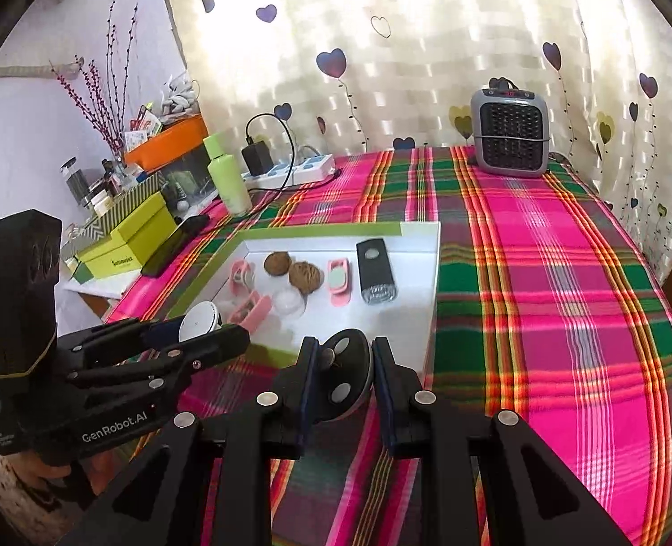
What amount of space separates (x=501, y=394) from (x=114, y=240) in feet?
2.025

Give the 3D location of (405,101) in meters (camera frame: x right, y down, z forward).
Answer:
(0.139, -0.346, 0.466)

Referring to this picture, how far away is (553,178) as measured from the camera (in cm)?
30.9

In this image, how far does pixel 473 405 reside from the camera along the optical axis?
142 millimetres

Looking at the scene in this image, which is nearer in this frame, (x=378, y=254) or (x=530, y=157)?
(x=378, y=254)

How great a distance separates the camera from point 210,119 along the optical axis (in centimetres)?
55.3

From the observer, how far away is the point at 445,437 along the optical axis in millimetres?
59

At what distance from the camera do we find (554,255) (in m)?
0.205

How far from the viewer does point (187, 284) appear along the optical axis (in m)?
0.345

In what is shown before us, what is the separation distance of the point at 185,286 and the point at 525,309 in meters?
0.392

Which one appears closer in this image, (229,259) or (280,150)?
(229,259)

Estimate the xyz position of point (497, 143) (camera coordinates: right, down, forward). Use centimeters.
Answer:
(22.7, -18.5, 30.9)

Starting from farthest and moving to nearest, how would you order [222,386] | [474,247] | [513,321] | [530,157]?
1. [530,157]
2. [474,247]
3. [222,386]
4. [513,321]

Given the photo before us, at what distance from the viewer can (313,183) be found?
18.99 inches

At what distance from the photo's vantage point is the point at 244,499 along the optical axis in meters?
0.041

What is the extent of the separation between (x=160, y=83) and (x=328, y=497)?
2.859 feet

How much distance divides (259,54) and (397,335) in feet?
2.132

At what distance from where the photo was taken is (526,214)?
263mm

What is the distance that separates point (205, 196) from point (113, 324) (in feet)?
1.904

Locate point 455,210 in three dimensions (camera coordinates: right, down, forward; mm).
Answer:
(141, -75, 299)

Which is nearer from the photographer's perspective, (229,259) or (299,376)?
(299,376)

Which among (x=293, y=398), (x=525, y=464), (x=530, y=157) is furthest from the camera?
(x=530, y=157)

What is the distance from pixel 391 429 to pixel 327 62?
590mm
